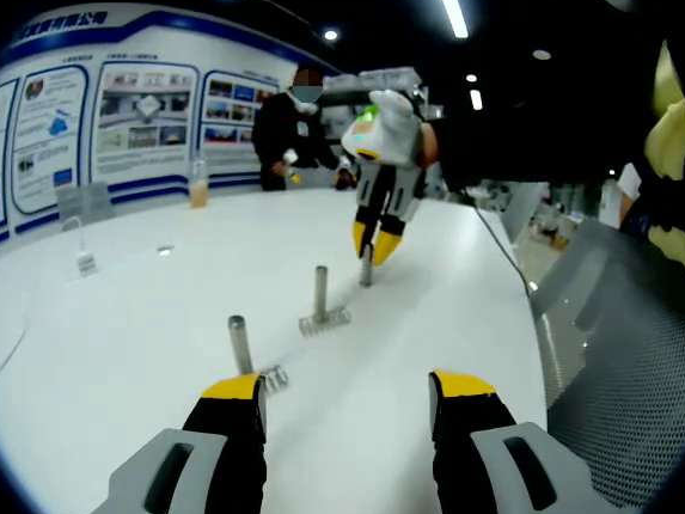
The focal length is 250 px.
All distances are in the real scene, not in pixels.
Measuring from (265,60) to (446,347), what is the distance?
3.04 metres

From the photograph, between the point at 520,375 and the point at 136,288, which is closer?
the point at 520,375

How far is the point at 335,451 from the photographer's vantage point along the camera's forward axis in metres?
0.12

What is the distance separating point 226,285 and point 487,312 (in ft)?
1.11

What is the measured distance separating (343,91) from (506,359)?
2.90m

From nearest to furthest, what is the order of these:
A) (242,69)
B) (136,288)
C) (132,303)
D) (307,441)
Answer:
1. (307,441)
2. (132,303)
3. (136,288)
4. (242,69)

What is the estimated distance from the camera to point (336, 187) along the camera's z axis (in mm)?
1507

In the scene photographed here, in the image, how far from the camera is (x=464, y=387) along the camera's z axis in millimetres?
83

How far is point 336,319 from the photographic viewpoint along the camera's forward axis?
255mm

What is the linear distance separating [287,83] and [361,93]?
90.1 centimetres

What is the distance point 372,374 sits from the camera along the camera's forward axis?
18.6cm

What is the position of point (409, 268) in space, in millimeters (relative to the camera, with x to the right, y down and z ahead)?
(109, 18, 404)

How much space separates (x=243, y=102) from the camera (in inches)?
81.19

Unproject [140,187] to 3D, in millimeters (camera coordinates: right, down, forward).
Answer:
(-1606, -557, 1486)

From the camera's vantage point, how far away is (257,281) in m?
0.32

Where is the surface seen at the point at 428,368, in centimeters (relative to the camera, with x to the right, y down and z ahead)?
(7.3, 9.5, 19.2)

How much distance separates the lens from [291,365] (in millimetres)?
189

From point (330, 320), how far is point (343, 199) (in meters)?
0.96

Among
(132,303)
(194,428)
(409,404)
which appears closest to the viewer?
(194,428)

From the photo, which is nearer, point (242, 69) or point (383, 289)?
point (383, 289)

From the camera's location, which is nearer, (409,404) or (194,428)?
(194,428)

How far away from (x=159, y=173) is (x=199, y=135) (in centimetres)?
49.9

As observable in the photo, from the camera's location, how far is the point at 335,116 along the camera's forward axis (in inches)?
108.37
